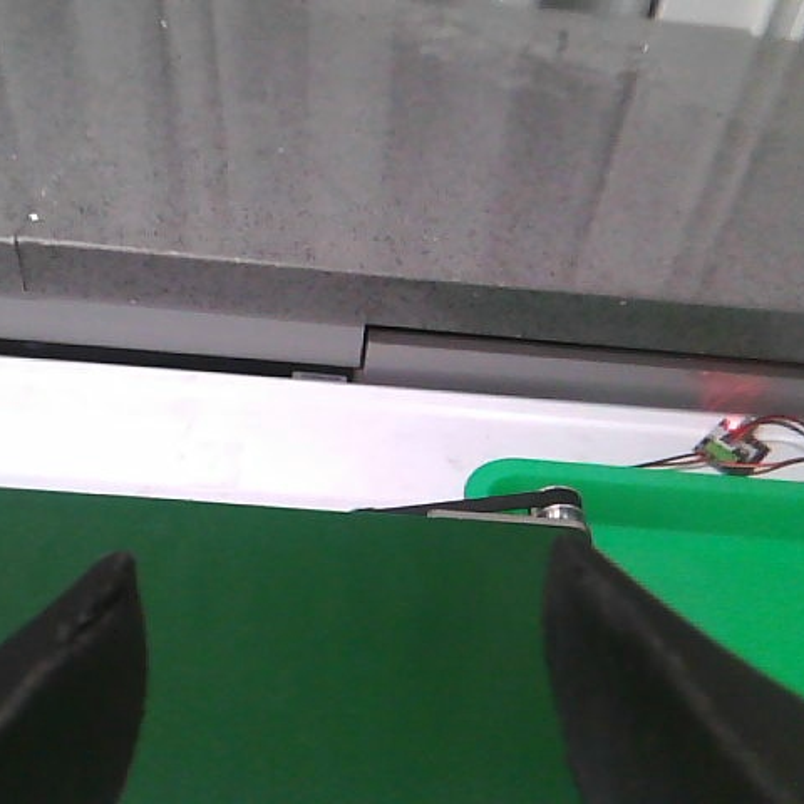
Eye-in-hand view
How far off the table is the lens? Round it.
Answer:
It's 37 centimetres up.
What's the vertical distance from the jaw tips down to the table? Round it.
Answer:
I'd estimate 27 centimetres.
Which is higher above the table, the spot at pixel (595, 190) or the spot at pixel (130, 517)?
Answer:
The spot at pixel (595, 190) is higher.
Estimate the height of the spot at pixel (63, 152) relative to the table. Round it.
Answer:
It's 10 centimetres up.
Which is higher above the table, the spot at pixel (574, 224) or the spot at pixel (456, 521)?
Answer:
It's the spot at pixel (574, 224).
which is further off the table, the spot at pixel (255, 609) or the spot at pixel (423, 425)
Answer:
The spot at pixel (255, 609) is higher.
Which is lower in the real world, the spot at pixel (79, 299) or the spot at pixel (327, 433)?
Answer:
It's the spot at pixel (327, 433).
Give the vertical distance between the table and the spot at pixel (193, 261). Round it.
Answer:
It's 9 centimetres up.
